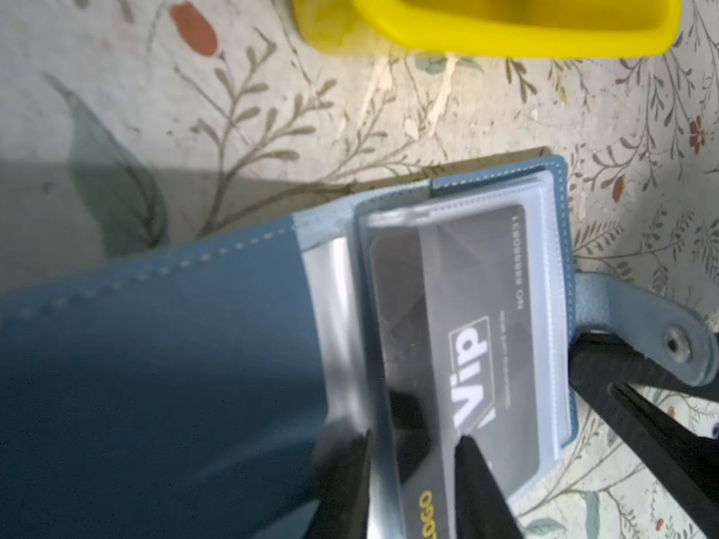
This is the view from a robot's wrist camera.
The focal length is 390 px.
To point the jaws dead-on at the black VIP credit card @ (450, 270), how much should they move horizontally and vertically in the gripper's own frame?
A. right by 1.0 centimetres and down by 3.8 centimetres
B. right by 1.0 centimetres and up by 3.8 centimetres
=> B
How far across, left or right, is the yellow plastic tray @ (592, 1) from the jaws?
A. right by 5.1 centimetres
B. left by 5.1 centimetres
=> A
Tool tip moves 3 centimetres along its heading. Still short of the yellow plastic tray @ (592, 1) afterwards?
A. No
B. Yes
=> B
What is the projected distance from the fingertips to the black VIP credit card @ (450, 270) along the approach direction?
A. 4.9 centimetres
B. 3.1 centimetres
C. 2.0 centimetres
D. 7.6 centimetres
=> C
